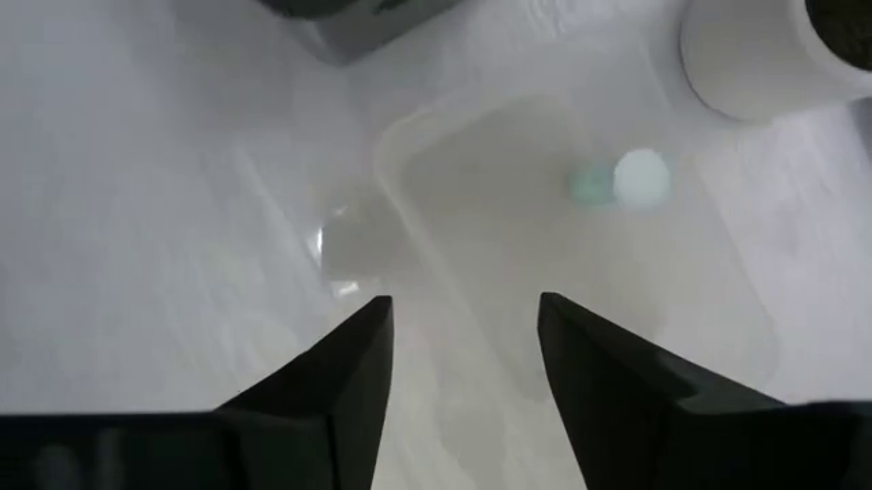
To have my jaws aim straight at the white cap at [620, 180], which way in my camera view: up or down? up
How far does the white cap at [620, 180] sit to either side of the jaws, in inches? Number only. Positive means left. -2.9
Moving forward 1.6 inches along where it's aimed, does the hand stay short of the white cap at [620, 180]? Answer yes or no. yes
